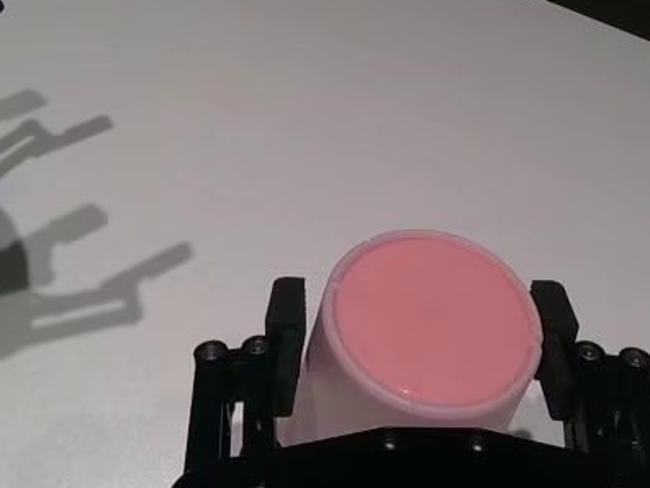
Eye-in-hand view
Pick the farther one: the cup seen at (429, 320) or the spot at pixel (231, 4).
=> spot at pixel (231, 4)
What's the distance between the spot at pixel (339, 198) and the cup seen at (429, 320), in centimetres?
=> 13.0
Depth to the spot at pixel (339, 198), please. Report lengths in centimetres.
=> 27.4
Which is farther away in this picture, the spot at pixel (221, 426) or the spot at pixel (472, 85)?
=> spot at pixel (472, 85)
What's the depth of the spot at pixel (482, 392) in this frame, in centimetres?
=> 13.9
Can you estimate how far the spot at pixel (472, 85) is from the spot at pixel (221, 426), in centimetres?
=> 22.9
